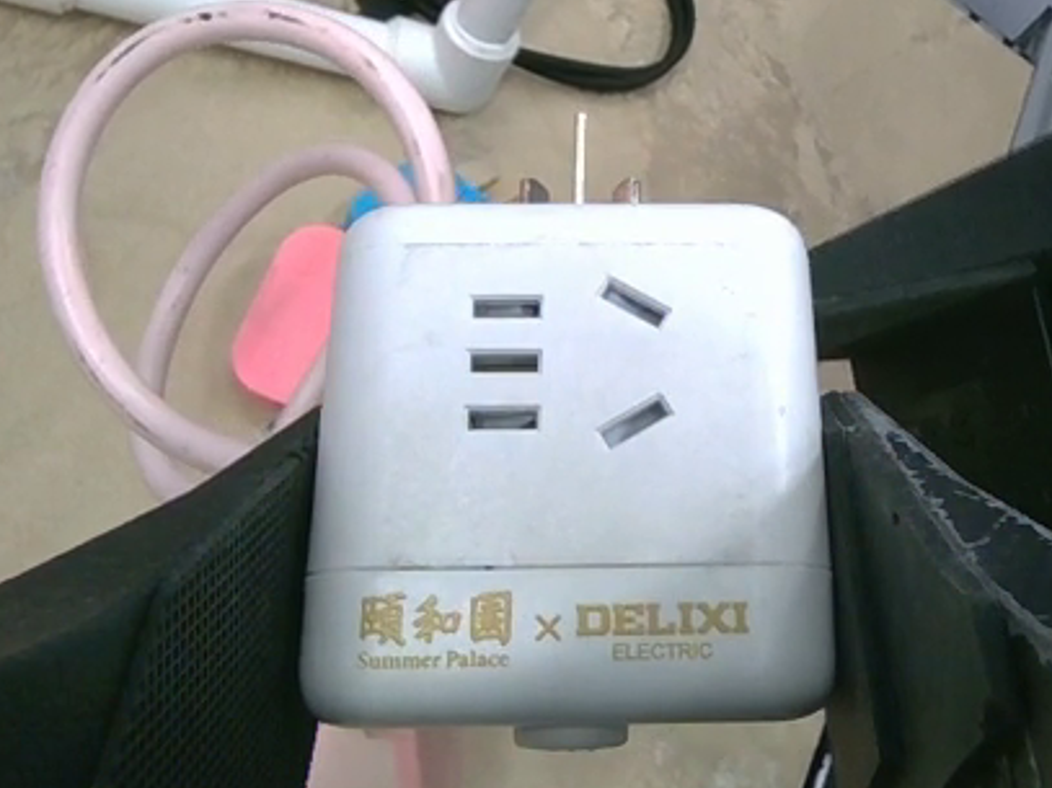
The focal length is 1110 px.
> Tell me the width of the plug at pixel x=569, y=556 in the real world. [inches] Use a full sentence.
A grasp on the plug at pixel x=569, y=556 requires a jaw opening of about 2.1 inches.
